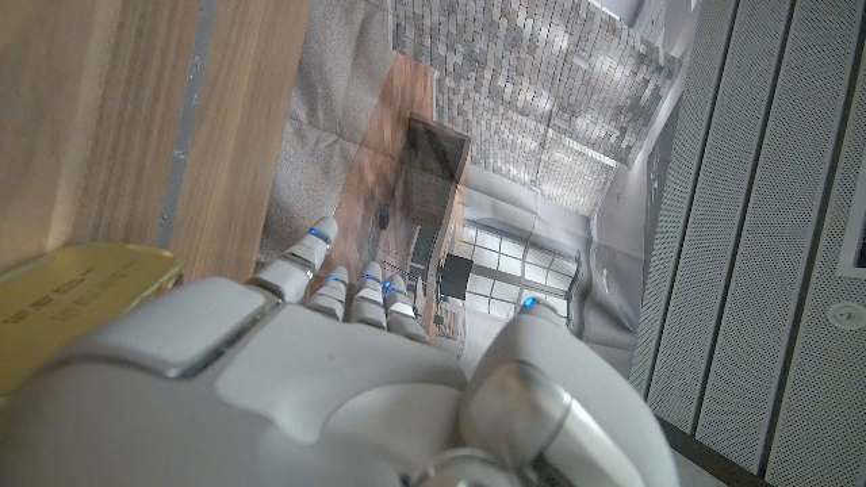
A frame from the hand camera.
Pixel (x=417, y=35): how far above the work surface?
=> about 170 mm
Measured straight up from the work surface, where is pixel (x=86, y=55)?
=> about 0 mm
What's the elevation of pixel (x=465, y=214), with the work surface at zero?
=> about 332 mm
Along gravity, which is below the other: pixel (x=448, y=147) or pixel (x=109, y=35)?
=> pixel (x=109, y=35)
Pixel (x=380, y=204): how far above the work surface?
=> about 170 mm
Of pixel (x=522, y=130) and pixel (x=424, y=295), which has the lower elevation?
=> pixel (x=424, y=295)
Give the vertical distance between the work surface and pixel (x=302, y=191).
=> about 41 mm
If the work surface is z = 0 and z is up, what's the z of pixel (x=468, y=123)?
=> about 298 mm
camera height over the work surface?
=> about 130 mm
